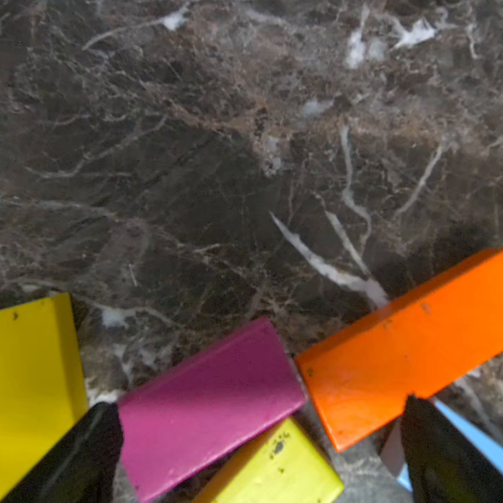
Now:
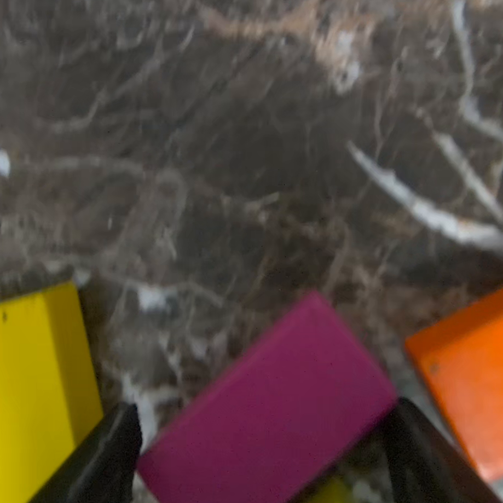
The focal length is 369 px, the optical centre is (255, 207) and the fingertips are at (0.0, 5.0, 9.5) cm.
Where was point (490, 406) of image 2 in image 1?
[344, 398]
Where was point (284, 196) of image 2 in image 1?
[223, 246]
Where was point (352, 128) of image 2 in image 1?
[273, 202]
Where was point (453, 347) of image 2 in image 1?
[322, 358]
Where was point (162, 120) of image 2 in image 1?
[135, 180]
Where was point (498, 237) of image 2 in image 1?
[362, 283]
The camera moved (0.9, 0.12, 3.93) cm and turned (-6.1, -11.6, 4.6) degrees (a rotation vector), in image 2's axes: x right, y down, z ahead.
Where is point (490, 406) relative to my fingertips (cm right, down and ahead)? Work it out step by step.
Same point in image 1: (344, 398)
Lens distortion: small, but non-square pixels can throw off triangulation
Estimated depth ≈ 8.1 cm
Right of the camera ≈ 5.1 cm
Down from the camera ≈ 4.1 cm
From the fingertips = (right, down, depth) - fingertips = (5.1, 4.1, 8.1) - (0.0, 5.0, 9.5) = (5.1, -0.9, -1.4) cm
If I closed now, would that point be between the fingertips? no
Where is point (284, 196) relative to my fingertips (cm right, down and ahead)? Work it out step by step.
Same point in image 1: (223, 246)
Lens distortion: small
With the camera's turn undone = (223, 246) rotated by (6.1, 11.6, -4.6) degrees = (300, 206)
Parallax in x = 300 - 284 = 16 px
Pixels from centre = 300 - 255 = 45 px
Depth = (focal length · move right - pixels from centre · move ahead) / parallax = (369 · 0.9 - 45 · 3.93) / 16 = (332.1 - 176.85) / 16 = 155.25 / 16 = 9.7 cm
Right of the camera = (x - centre x) · depth / focal length = (284 - 255) · 9.7 / 369 = 0.8 cm
Down from the camera = (y - centre y) · depth / focal length = (196 - 207) · 9.7 / 369 = -0.3 cm
From the fingertips = (right, down, depth) - fingertips = (0.8, -0.3, 9.7) - (0.0, 5.0, 9.5) = (0.8, -5.3, 0.2) cm
If I closed now, would that point be between the fingertips? no
